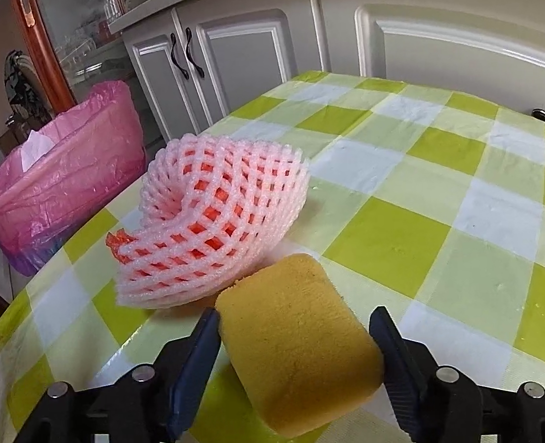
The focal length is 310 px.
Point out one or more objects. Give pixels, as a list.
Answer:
- foam net [213,218]

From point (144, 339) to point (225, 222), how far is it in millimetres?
91

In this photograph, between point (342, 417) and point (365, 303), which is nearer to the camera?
point (342, 417)

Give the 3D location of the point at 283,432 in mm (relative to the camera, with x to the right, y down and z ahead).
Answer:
(3, 73, 89)

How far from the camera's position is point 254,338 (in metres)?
0.106

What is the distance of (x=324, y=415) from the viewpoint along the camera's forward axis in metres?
0.090

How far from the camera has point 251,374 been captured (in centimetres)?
9.7

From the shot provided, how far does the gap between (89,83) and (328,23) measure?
1.035 metres

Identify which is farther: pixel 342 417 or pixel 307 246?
pixel 307 246

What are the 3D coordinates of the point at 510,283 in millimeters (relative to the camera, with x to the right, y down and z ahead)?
(123, 31, 123)

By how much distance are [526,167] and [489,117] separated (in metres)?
0.086

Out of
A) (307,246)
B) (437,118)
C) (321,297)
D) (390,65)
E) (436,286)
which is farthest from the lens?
(390,65)

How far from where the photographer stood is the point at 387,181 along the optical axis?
0.653 ft

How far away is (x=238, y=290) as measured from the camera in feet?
0.407

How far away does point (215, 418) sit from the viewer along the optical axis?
0.115 metres

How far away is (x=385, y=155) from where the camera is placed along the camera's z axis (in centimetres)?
22.1

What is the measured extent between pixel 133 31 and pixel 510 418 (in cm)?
103.2

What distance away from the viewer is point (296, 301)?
0.114 meters
